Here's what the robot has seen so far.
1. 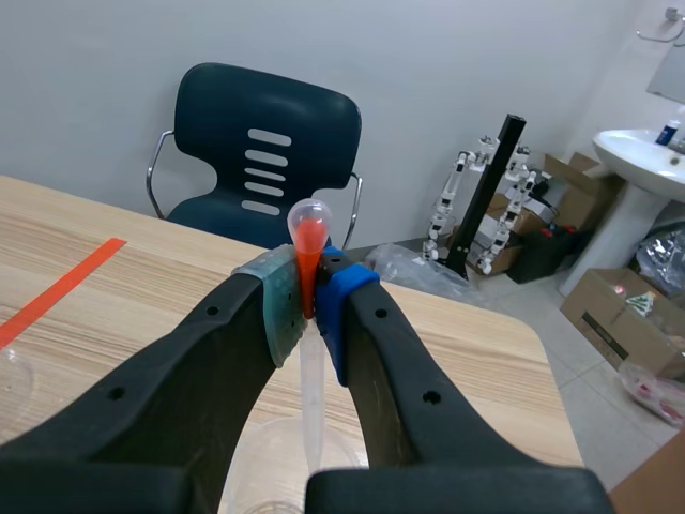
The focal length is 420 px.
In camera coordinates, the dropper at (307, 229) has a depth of 0.11 metres.
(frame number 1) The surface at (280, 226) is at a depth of 1.13 metres.
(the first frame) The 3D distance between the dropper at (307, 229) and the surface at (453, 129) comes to 1.59 metres.
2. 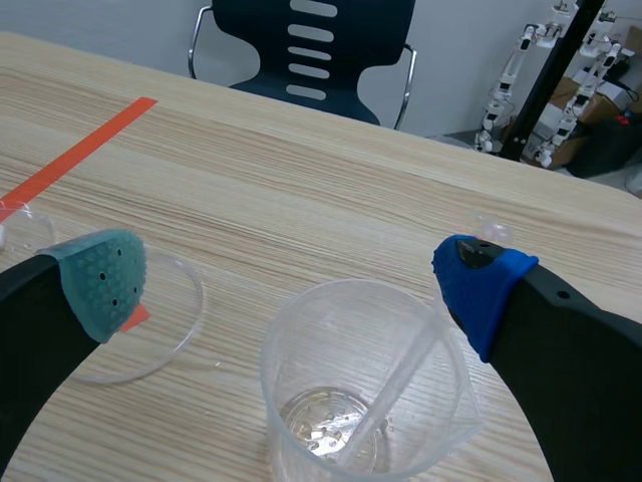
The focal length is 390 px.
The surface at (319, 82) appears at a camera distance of 1.03 metres.
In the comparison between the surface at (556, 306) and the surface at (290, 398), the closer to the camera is the surface at (556, 306).
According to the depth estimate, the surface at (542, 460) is 0.22 metres from the camera.
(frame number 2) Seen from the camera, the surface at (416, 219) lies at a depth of 0.34 metres.
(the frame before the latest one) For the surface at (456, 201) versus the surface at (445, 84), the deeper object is the surface at (456, 201).
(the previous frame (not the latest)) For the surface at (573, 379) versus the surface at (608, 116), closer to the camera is the surface at (573, 379).
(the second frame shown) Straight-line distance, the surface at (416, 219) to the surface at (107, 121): 0.31 metres.
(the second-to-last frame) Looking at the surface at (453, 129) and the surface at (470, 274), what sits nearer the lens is the surface at (453, 129).
